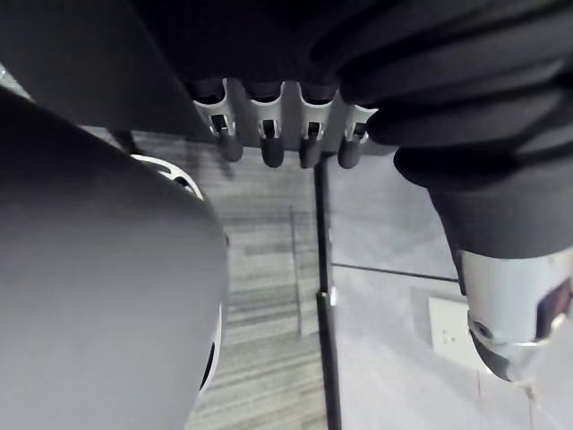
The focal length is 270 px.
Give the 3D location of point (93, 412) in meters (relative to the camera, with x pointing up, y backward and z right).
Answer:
(-0.045, -0.064, -0.048)

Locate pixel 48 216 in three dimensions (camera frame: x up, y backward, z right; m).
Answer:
(0.002, -0.063, -0.057)

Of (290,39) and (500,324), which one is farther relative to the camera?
(500,324)

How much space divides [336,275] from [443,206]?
630 millimetres

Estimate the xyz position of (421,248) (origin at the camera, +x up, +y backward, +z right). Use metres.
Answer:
(-0.044, -0.469, 0.220)

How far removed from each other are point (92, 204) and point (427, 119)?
8.7 cm

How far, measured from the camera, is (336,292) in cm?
69.7

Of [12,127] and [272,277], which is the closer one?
[12,127]

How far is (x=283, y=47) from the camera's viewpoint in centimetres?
6.5

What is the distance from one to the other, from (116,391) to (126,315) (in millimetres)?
19

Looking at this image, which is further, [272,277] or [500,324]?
[272,277]

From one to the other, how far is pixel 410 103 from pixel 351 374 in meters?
0.713

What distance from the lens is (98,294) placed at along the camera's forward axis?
0.068 m

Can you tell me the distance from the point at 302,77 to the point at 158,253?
0.068m

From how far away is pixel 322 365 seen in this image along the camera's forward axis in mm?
718

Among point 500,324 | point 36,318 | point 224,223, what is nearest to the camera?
point 36,318

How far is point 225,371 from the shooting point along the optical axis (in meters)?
0.611

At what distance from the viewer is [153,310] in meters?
0.080

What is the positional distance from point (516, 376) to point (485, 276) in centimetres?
7.9

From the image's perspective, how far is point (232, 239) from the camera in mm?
644

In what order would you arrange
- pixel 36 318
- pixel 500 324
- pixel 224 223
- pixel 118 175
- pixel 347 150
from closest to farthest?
1. pixel 36 318
2. pixel 118 175
3. pixel 500 324
4. pixel 347 150
5. pixel 224 223

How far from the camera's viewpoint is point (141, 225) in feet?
0.272

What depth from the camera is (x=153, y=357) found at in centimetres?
7.9
